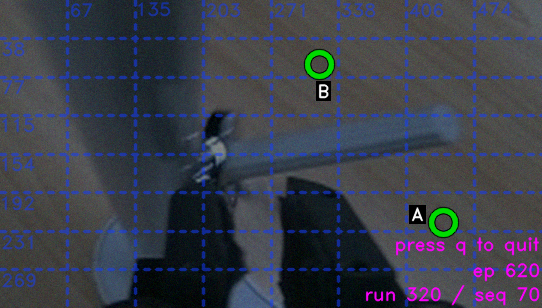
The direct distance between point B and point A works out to 0.096 metres.
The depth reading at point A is 0.272 metres.
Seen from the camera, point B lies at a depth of 0.291 metres.
